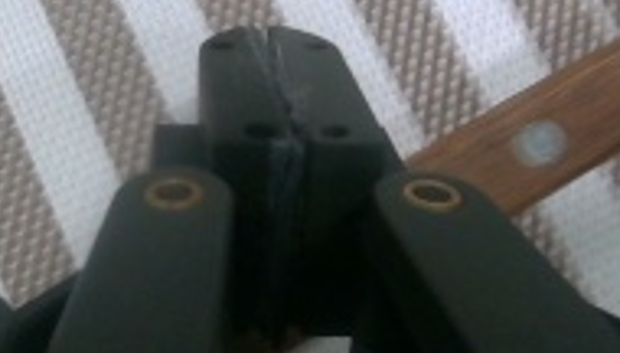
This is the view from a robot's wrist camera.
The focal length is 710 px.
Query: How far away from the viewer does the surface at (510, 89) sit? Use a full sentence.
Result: Looking through the camera, the surface at (510, 89) is about 4.6 in away.
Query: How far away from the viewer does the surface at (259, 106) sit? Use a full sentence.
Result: Looking through the camera, the surface at (259, 106) is about 3.5 in away.
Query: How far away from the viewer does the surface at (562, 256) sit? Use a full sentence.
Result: Looking through the camera, the surface at (562, 256) is about 4.5 in away.
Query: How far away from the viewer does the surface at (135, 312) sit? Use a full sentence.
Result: Looking through the camera, the surface at (135, 312) is about 2.4 in away.
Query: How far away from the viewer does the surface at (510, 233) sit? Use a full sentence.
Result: Looking through the camera, the surface at (510, 233) is about 3.0 in away.
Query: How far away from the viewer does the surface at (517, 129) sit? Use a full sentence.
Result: Looking through the camera, the surface at (517, 129) is about 4.3 in away.
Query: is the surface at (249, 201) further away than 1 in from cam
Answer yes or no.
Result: yes
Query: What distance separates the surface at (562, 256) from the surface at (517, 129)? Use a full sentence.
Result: The surface at (562, 256) and the surface at (517, 129) sit about 0.8 in from each other.
